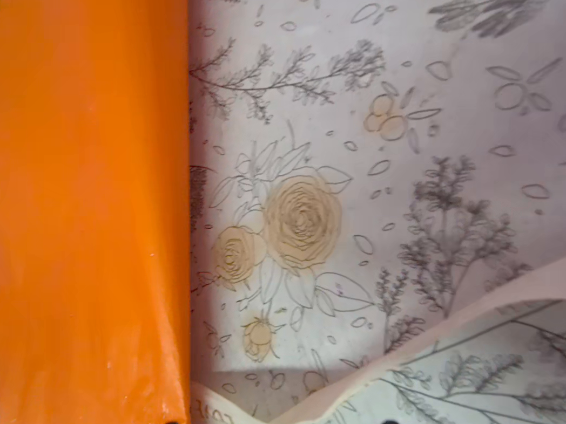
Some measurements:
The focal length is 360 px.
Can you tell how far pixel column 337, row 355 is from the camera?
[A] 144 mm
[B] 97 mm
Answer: [A] 144 mm
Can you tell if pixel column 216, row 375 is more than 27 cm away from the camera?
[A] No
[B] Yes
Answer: [A] No
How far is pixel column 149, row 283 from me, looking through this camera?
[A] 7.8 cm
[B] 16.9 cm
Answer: [B] 16.9 cm
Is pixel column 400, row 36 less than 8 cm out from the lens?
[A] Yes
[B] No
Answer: [B] No
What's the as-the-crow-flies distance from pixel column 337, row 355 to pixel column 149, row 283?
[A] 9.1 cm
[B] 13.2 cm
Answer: [A] 9.1 cm
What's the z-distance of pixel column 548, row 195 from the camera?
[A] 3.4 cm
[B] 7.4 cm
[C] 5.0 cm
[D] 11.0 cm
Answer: [D] 11.0 cm
